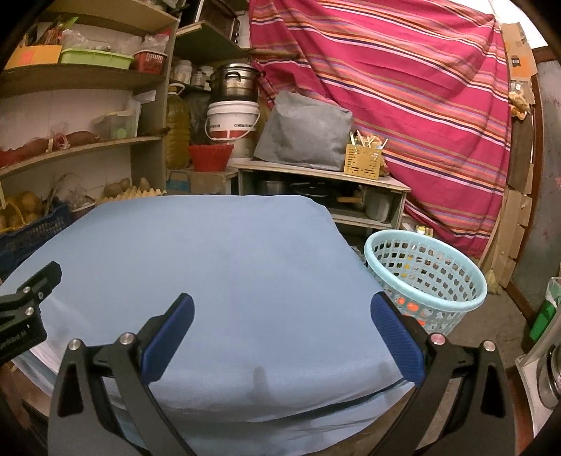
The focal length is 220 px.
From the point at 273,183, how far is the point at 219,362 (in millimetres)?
939

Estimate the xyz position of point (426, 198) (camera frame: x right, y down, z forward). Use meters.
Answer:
(0.879, -0.190, 1.091)

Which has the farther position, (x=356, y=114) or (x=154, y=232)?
(x=356, y=114)

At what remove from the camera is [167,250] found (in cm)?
33.6

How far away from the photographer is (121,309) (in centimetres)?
19.7

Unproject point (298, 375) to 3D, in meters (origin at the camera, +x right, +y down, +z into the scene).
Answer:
(0.015, 0.126, 0.157)

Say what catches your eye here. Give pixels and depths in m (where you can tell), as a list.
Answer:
- low wooden stand [315, 175]
- striped curtain [403, 87]: 0.910 m
- light blue plastic basket [425, 276]: 0.412 m

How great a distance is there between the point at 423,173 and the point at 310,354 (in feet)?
4.139

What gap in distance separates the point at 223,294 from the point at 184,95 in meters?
1.270

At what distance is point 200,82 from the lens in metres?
1.064

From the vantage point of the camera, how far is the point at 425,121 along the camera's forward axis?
3.082 feet

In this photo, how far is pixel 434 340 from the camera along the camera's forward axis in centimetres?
6.0

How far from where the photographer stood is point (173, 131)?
0.941 meters

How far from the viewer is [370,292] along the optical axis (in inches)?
10.39

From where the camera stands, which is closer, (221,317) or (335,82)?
(221,317)

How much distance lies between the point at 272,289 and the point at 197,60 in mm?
1525

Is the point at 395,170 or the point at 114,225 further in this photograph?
the point at 395,170

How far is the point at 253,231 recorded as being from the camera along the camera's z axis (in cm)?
42.6
